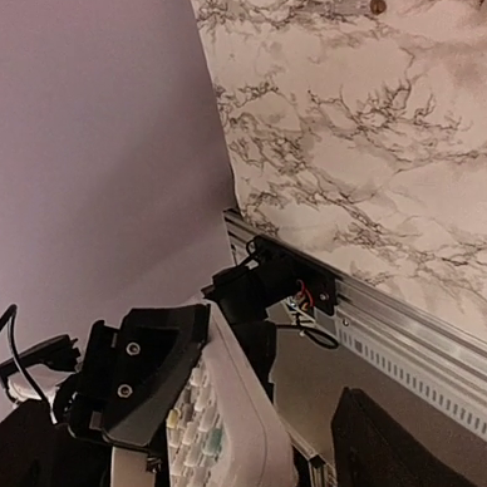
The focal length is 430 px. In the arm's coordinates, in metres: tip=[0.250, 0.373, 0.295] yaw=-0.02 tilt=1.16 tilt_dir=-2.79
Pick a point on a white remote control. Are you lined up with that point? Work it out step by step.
White remote control: pixel (251, 468)
Going straight down, the gripper lands: right of the picture
Offset right in the picture ≈ 0.018 m, ignoring height (the point only appears left of the landing spot because of the viewpoint)
Offset up in the picture ≈ -0.001 m
Picture right, in the arm's axes = (cos(yaw), sin(yaw)) = (cos(-0.02), sin(-0.02)) = (1.000, -0.020)
Picture up, in the arm's axes = (-sin(yaw), cos(yaw)) = (0.020, 1.000)
Move = offset right × picture right + offset up × picture up = 0.018 × (1.000, -0.020) + (-0.001) × (0.020, 1.000) = (0.018, -0.001) m
Target = tip + move = (0.250, 0.373) + (0.018, -0.001) = (0.268, 0.372) m
Length of the move = √(0.018² + (-0.001)²) = 0.018 m
Lined up (within 0.02 m)? 0.018 < 0.02, so yes
